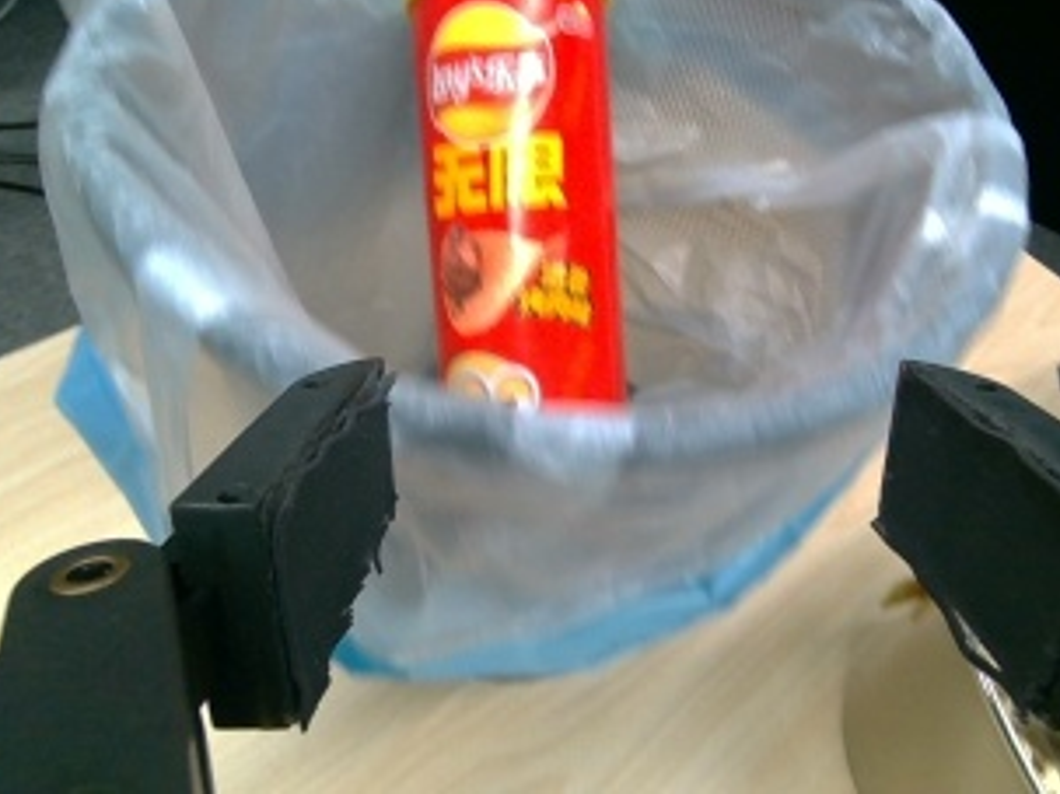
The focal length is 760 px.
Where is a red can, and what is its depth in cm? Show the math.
Position in the image: (509, 12)
Edge pixels: (429, 184), (611, 176)
Size in pixels = sqrt((611 - 429)^2 + (184 - 176)^2) = 182 px
True size ≈ 5.9 cm
Distance = focal length * true size / size in pixels = 760 * 5.9 / 182 = 24.6 cm
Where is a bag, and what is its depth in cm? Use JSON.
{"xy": [820, 155], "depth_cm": 26.2}
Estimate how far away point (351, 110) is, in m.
0.274
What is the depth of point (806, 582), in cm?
40.8
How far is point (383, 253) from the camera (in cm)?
32.5
